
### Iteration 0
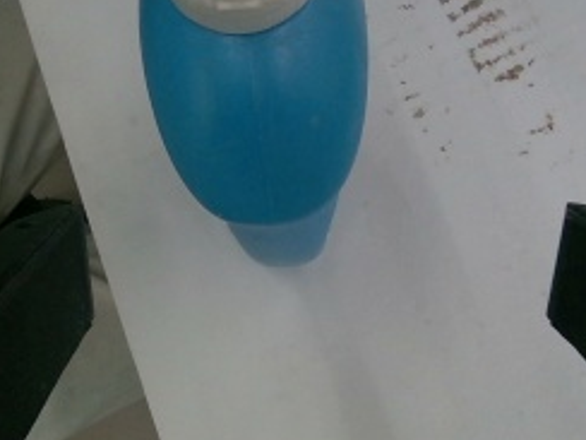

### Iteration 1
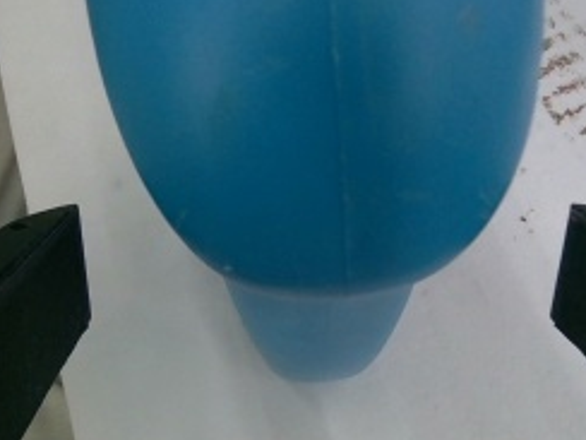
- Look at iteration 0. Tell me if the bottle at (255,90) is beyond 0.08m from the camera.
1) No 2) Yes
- 2
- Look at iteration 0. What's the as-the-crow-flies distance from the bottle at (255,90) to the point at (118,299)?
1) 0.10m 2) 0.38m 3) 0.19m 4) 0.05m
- 3
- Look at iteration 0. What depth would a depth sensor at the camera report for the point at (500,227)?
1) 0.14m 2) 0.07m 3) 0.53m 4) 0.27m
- 4
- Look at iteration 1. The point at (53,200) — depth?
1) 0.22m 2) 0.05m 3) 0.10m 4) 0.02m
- 1
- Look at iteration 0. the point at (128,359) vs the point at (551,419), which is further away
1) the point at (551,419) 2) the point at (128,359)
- 2
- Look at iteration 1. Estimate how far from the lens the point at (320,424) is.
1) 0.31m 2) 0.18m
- 2
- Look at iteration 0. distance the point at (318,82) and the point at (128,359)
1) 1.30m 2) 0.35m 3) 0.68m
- 2
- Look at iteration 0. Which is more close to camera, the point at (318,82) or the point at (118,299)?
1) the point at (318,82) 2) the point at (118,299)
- 1
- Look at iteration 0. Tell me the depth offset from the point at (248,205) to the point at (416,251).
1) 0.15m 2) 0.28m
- 1
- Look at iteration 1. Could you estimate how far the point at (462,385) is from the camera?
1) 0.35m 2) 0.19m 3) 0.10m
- 2
